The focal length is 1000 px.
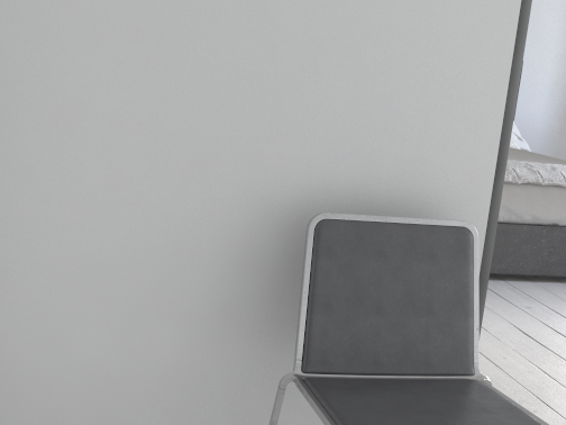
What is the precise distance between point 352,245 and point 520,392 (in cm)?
160

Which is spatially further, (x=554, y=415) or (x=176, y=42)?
(x=554, y=415)

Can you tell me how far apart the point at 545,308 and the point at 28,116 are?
3.30m

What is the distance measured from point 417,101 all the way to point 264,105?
1.22ft

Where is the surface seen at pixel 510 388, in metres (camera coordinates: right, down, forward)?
(0.84, 0.65, 3.62)

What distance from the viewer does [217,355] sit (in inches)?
93.8

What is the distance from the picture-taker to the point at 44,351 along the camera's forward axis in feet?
7.48

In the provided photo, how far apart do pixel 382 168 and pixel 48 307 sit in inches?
33.2

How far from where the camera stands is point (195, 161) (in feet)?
7.47

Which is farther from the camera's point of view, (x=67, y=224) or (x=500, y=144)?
(x=500, y=144)

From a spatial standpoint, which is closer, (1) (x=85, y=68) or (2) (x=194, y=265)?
(1) (x=85, y=68)

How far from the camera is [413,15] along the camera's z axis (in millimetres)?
2329

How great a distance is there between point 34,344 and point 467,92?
118cm

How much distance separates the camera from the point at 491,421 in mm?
2022

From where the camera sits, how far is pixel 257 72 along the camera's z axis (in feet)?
7.44

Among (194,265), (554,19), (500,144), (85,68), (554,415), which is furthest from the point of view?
(554,19)

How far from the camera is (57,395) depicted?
231cm

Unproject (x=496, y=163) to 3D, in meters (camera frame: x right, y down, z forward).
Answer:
(0.54, -0.12, 2.52)

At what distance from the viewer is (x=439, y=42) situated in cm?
236

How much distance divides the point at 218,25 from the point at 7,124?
1.66ft

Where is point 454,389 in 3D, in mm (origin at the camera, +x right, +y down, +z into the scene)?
(385, 398, 2217)

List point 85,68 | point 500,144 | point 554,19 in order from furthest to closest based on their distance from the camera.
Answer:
point 554,19 → point 500,144 → point 85,68

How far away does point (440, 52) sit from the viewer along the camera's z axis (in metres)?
2.36
